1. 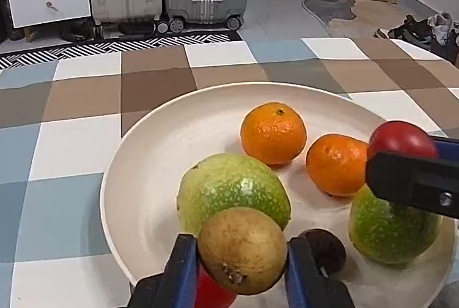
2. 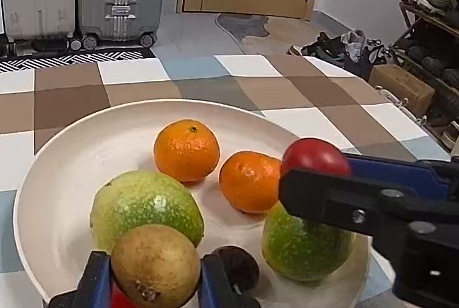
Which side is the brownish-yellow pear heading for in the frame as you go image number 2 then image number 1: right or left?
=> right
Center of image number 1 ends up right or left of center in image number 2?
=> left
